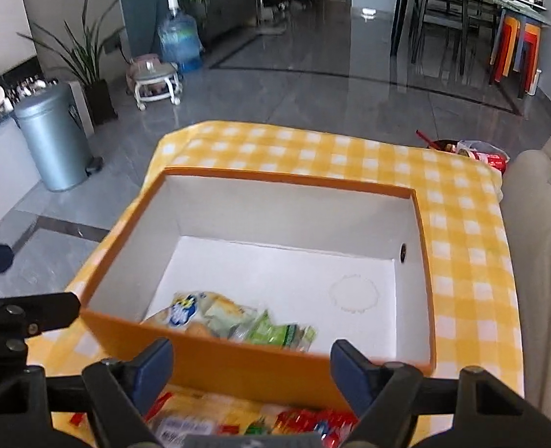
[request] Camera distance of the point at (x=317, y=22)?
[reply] The camera is 346.7 cm from the point at (x=317, y=22).
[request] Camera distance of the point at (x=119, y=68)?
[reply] The camera is 210.2 cm from the point at (x=119, y=68).
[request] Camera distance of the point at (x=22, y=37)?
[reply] The camera is 129.9 cm from the point at (x=22, y=37).
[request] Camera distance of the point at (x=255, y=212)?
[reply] The camera is 44.4 cm from the point at (x=255, y=212).
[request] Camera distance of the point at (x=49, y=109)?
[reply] The camera is 111.6 cm from the point at (x=49, y=109).
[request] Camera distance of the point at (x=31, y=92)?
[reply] The camera is 129.2 cm from the point at (x=31, y=92).
